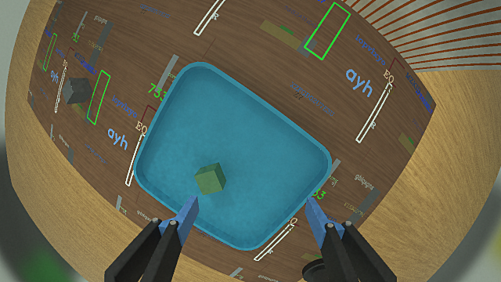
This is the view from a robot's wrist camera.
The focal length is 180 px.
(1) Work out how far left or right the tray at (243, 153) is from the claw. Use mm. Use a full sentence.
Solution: Lining my fingers up with the tray takes a sideways move of 15 mm left.
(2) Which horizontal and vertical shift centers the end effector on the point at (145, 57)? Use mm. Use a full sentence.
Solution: Lining the jaws up with the point at (145, 57) requires a translation of 201 mm left and 182 mm up.
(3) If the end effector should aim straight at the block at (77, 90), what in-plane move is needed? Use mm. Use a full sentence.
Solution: To face the block at (77, 90) head-on, the hand should translate 364 mm left and 139 mm up.
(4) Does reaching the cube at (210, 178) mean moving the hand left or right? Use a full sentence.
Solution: Relative to the end effector, the cube at (210, 178) falls on the left.
